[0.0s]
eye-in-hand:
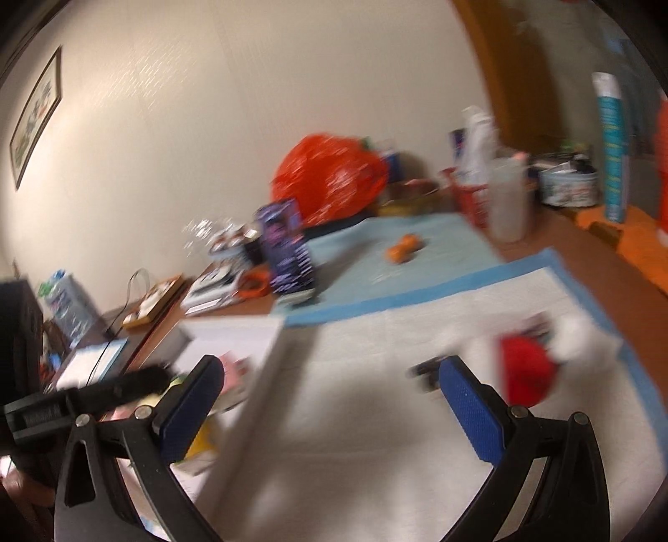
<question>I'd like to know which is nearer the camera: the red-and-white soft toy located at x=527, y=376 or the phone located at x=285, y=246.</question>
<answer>the red-and-white soft toy</answer>
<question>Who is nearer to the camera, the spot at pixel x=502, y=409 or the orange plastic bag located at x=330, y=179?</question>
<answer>the spot at pixel x=502, y=409</answer>
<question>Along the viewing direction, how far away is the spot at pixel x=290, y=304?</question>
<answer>437 mm</answer>
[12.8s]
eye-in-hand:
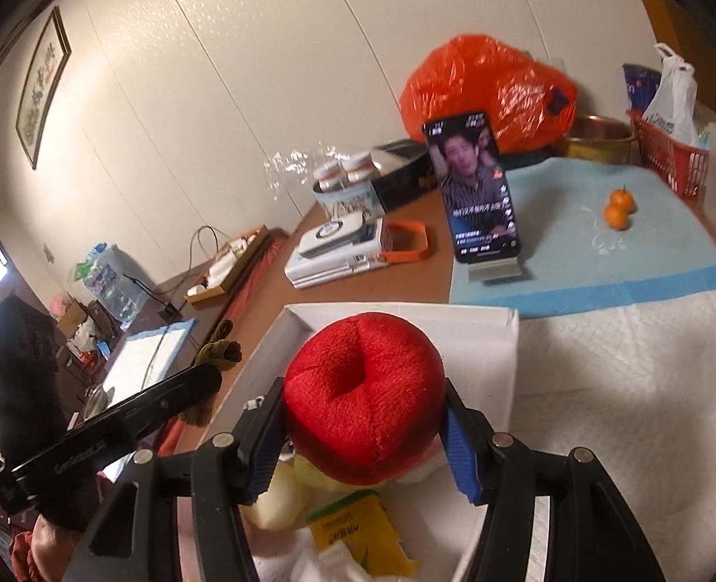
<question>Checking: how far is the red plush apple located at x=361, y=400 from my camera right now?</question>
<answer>90 mm</answer>
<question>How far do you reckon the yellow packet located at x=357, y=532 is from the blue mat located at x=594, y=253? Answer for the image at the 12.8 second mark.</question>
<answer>346 mm</answer>
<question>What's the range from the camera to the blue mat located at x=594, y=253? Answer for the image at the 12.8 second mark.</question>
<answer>245 mm</answer>
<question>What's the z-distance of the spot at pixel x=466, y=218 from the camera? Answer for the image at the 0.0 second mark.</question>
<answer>491 mm</answer>
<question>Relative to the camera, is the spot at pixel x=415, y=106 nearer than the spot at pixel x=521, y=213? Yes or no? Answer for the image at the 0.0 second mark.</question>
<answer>no</answer>
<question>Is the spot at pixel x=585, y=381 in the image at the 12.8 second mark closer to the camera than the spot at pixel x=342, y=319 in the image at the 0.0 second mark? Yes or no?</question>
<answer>yes</answer>
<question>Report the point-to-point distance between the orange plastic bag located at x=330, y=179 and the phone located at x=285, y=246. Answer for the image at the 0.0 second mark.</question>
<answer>228 mm</answer>
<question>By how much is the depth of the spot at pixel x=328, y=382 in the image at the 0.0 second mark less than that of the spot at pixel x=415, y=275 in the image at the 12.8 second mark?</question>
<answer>70 mm</answer>
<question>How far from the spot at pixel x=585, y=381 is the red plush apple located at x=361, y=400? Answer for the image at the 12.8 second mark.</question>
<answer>193 mm</answer>
